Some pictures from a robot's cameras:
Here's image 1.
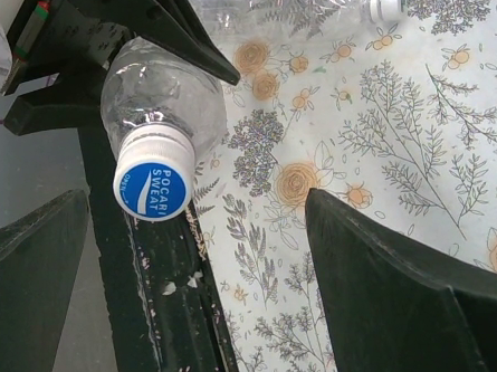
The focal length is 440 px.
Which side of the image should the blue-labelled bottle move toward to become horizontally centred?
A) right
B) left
A)
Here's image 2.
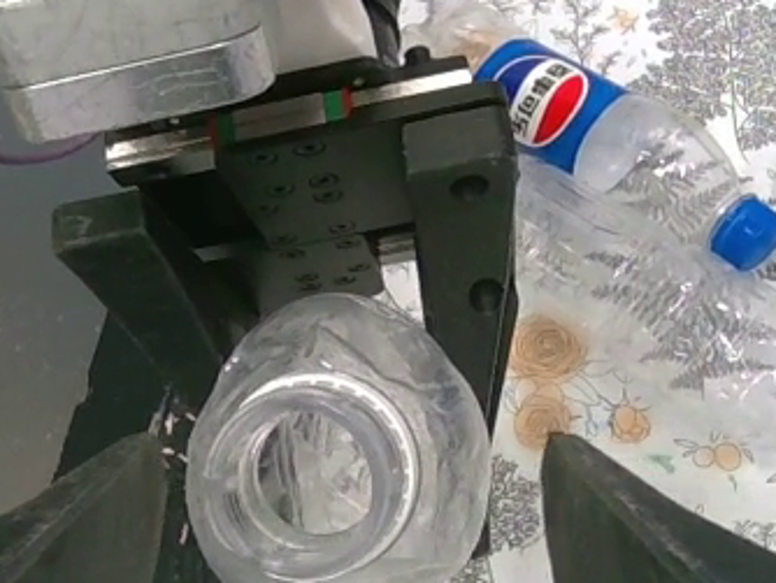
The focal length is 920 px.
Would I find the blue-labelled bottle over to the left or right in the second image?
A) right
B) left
A)
